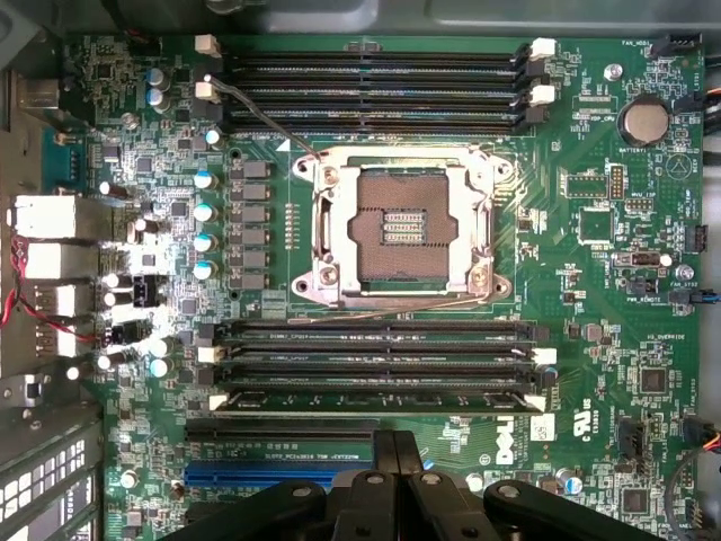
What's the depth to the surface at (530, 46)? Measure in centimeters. 19.6
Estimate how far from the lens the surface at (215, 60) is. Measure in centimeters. 19.1
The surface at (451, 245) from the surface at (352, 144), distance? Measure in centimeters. 6.7
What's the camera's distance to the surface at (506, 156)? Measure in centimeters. 21.0
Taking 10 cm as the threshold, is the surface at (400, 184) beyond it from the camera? yep
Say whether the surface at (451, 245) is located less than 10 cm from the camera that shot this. nope
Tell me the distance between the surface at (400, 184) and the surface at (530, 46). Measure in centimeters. 8.3
